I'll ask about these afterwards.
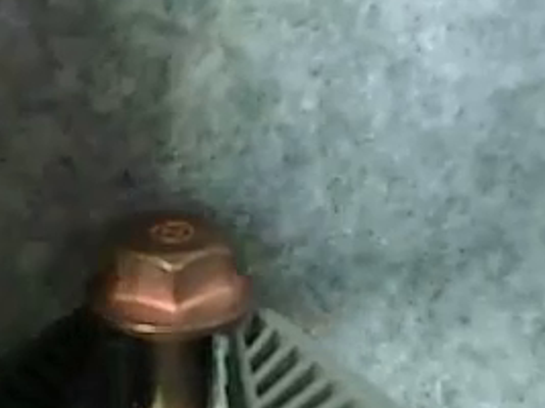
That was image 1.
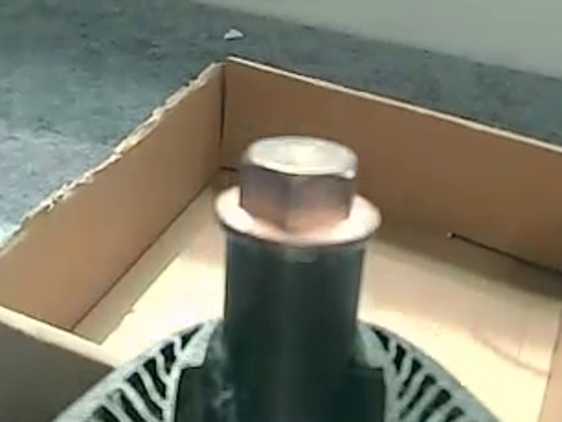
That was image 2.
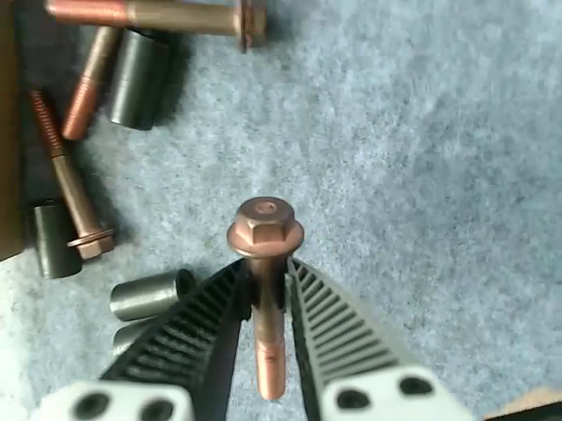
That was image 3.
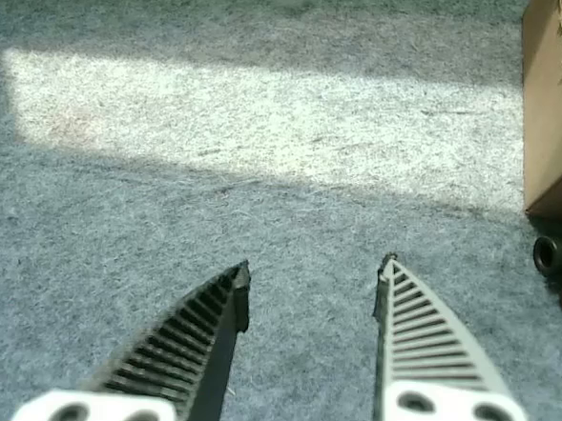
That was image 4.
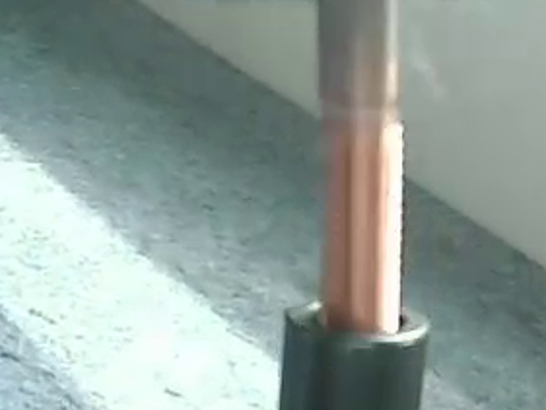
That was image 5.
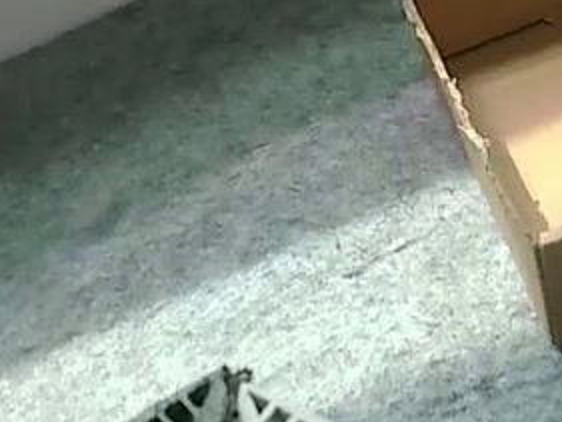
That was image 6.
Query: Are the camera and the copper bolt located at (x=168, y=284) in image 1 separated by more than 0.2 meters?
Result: nope
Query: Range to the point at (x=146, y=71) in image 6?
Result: Estimated at 0.445 meters.
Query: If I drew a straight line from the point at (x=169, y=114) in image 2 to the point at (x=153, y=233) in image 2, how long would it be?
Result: Straight line: 0.045 meters.
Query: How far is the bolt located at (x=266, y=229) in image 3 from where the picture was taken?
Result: About 0.111 meters.
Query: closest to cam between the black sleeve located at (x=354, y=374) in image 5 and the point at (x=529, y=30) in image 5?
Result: Closer: the black sleeve located at (x=354, y=374) in image 5
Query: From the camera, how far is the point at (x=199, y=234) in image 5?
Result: Looks like 0.435 meters.
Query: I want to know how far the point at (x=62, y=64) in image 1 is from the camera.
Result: Maybe 0.112 meters.
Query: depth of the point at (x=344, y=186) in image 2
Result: The camera is 0.108 meters from the point at (x=344, y=186) in image 2.
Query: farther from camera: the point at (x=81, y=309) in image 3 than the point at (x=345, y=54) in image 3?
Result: yep
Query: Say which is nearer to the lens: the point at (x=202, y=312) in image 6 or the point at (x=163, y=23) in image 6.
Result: Should be the point at (x=202, y=312) in image 6.
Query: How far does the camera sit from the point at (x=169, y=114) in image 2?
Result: It's roughly 0.298 meters from the lens.
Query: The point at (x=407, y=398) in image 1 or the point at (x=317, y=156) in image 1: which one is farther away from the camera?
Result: The point at (x=407, y=398) in image 1 is more distant.
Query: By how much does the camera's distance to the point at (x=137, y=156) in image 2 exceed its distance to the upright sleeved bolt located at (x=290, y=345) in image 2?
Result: Approximately 0.172 meters.
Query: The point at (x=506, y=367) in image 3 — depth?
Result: Approximately 0.162 meters.
